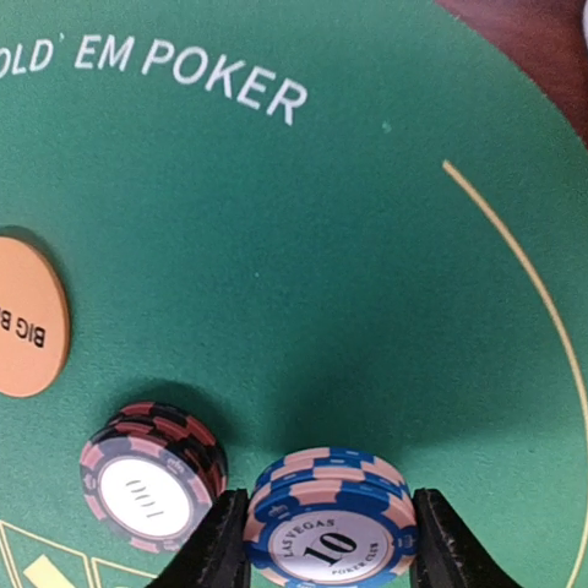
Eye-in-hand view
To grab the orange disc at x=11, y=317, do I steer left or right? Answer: Left.
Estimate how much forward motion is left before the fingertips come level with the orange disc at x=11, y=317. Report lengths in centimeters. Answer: 2.6 cm.
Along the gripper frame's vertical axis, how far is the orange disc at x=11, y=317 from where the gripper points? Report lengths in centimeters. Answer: Up by 4.0 cm.
